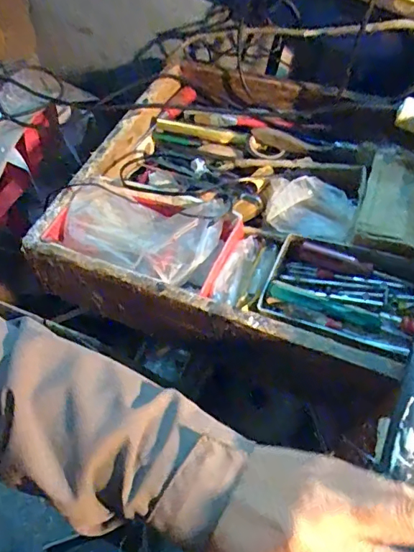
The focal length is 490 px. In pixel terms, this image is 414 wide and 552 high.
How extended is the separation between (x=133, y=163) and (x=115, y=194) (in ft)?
0.355

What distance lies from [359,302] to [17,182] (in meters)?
0.535

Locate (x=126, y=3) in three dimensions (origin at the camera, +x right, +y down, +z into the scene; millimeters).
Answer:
(-118, -402, 709)

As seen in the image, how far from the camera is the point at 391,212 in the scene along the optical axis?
1.687ft

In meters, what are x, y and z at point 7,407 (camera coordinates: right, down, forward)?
(-0.113, 0.074, 0.269)

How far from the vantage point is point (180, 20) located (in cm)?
75.1

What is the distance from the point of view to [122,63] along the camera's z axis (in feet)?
2.752

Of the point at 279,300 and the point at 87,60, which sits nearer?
the point at 279,300

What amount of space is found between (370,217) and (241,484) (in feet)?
1.132

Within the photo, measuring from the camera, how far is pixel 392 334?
18.63 inches

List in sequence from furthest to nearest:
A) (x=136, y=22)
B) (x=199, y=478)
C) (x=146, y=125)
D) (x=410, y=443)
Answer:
(x=136, y=22) > (x=146, y=125) > (x=410, y=443) > (x=199, y=478)

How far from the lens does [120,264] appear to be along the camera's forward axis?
0.543 meters

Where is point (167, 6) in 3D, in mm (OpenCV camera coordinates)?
(-58, -401, 718)

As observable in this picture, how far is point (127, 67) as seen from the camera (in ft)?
2.685

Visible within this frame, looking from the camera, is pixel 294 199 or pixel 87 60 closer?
pixel 294 199

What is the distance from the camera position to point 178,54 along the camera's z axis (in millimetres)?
735

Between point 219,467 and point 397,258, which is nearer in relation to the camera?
point 219,467

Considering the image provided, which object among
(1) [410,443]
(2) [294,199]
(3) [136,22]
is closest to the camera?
(1) [410,443]

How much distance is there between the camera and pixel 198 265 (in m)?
0.534

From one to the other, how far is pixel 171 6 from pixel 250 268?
437 millimetres

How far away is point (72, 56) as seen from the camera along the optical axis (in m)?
0.819

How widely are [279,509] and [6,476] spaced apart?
0.506ft

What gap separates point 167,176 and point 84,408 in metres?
0.446
